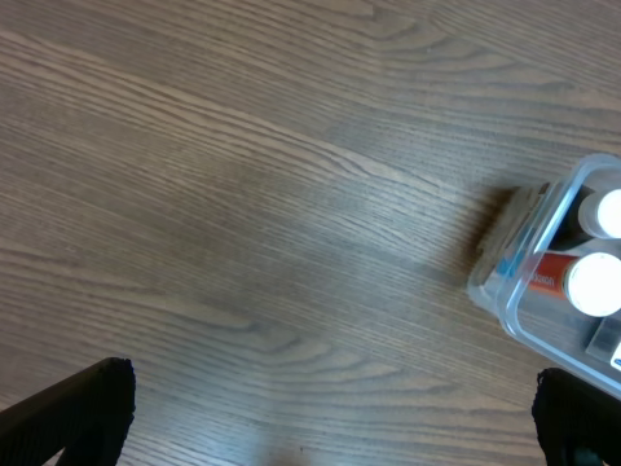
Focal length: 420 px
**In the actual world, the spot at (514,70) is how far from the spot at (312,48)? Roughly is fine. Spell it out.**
seventeen centimetres

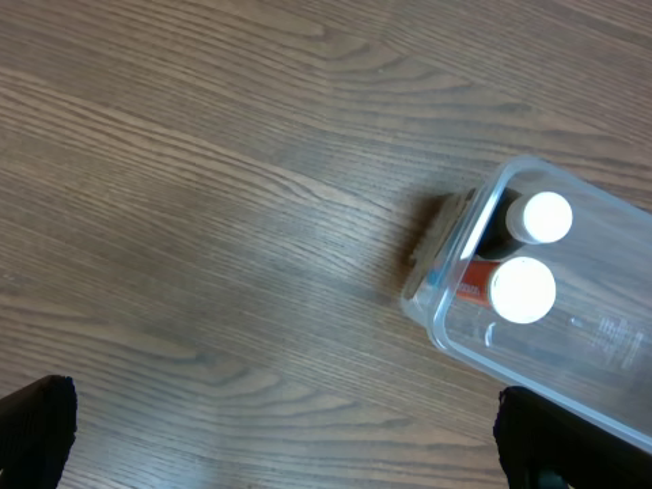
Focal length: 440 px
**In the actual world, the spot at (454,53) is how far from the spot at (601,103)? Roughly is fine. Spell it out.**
fourteen centimetres

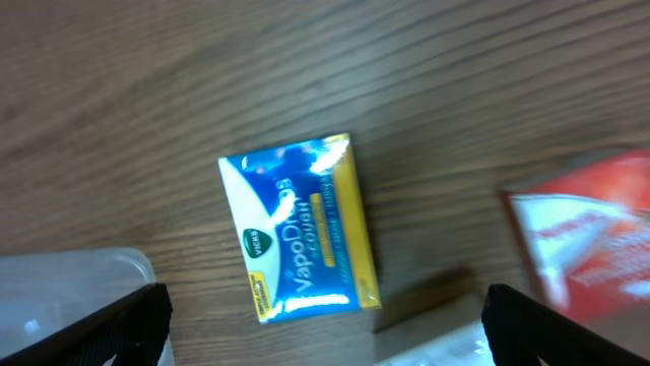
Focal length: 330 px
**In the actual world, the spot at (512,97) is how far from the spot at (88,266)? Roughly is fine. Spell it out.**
thirty-three centimetres

